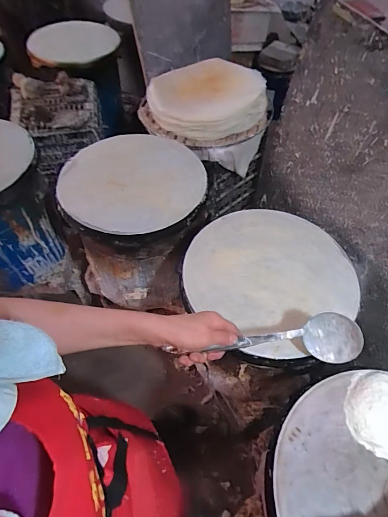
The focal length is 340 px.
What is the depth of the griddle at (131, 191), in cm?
90.2
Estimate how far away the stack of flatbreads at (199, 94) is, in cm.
116.1
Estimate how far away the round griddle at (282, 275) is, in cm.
76.3
